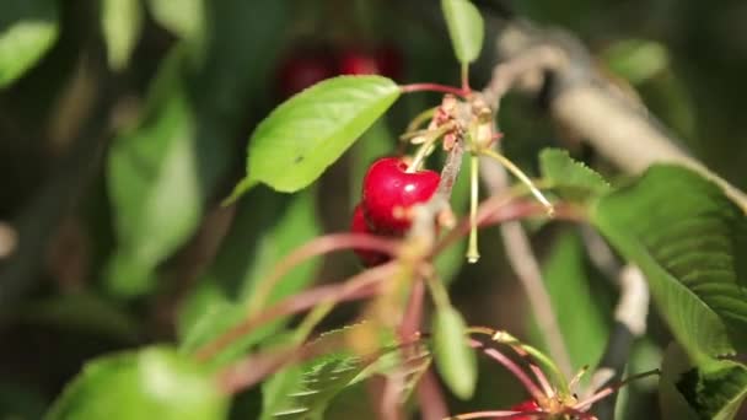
Of the green leaf at 154,182 and the red cherry at 395,193, the camera is farther from the green leaf.
Seen from the camera, of the thin twig at 530,273 and the reddish stem at 305,303 the further one is the thin twig.
The estimated length of the reddish stem at 305,303 is 2 inches.
